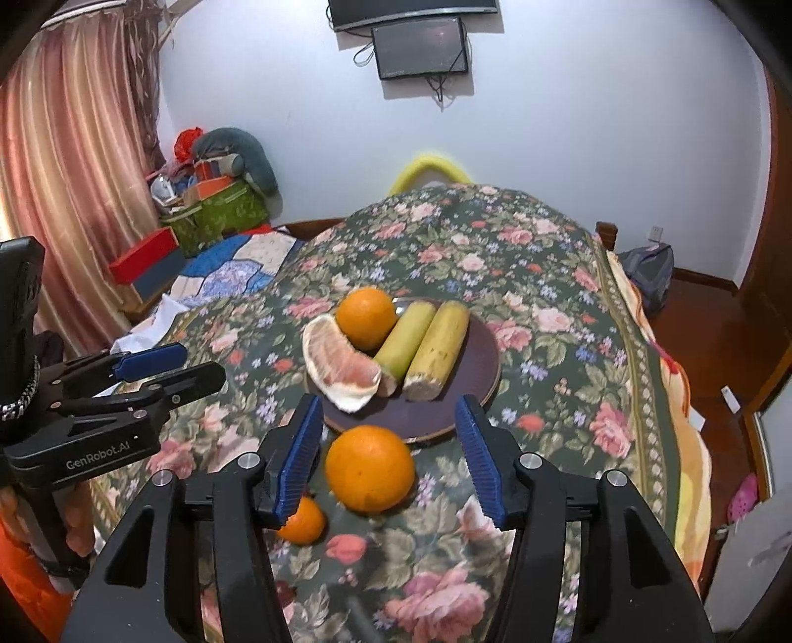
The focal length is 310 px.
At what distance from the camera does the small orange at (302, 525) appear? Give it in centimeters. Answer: 17.0 centimeters.
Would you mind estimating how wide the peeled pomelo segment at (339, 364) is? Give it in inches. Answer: 2.0 inches.
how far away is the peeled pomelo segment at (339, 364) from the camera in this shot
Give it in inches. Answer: 10.9 inches.
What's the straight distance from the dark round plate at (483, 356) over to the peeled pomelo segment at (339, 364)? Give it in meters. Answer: 0.138 meters.
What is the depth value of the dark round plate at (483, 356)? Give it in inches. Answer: 11.4 inches.
